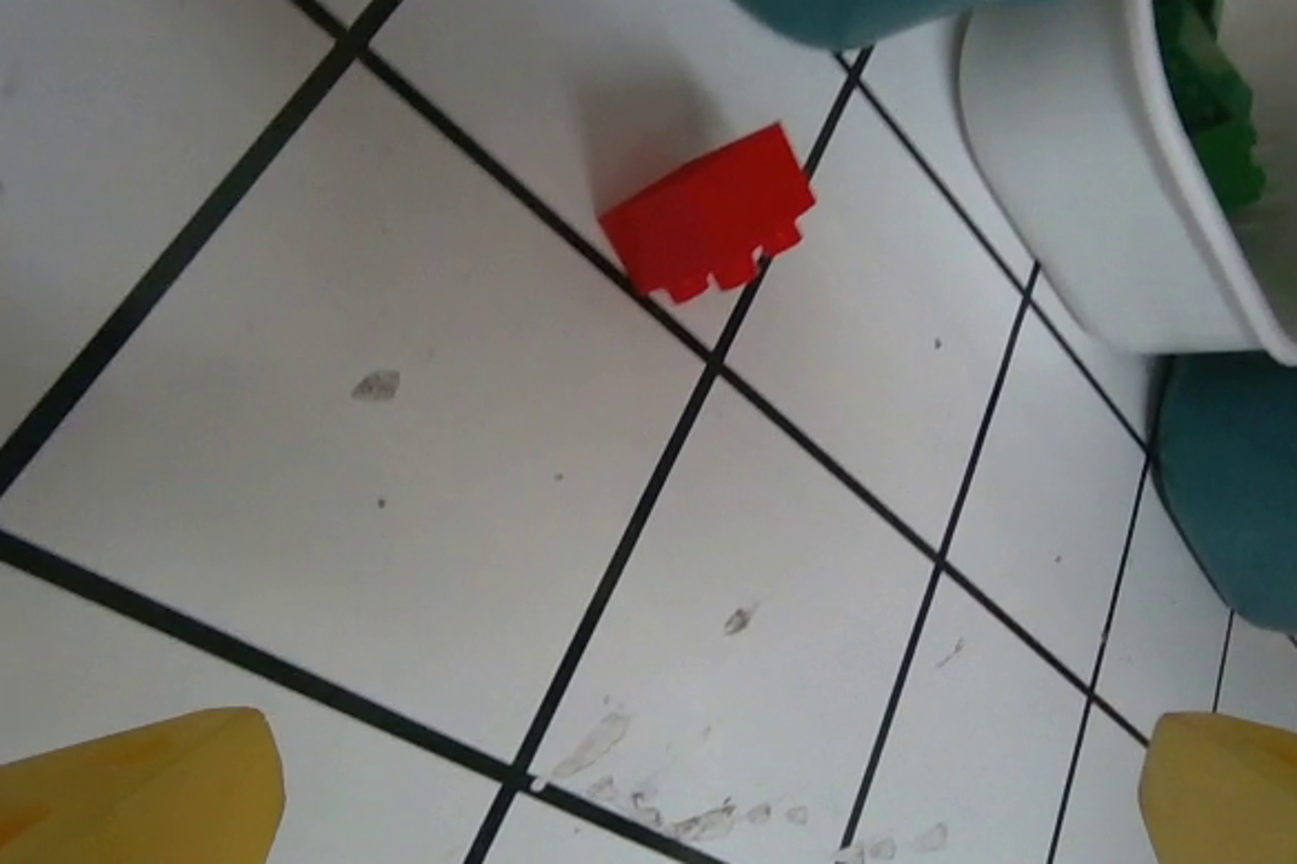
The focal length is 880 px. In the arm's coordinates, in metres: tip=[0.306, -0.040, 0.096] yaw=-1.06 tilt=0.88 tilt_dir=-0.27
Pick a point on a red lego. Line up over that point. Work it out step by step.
Red lego: pixel (709, 214)
Spot straight below the gripper: (402, 663)
Gap right in the image ~ 0.044 m
Gap up in the image ~ 0.084 m
Image right, in the arm's axes = (cos(yaw), sin(yaw)) = (cos(-1.06), sin(-1.06)) = (0.489, -0.872)
Image up, in the arm's axes = (-sin(yaw), cos(yaw)) = (0.872, 0.489)
Move = gap right * image right + gap up * image up = 0.044 * (0.489, -0.872) + 0.084 * (0.872, 0.489) = (0.095, 0.003) m
Goal = tip + move = (0.306, -0.040) + (0.095, 0.003) = (0.401, -0.037) m
Length of the move = sqrt(0.095**2 + 0.003**2) = 0.095 m
Lined up before moving (within 0.02 m)? 0.095 >= 0.02, so no
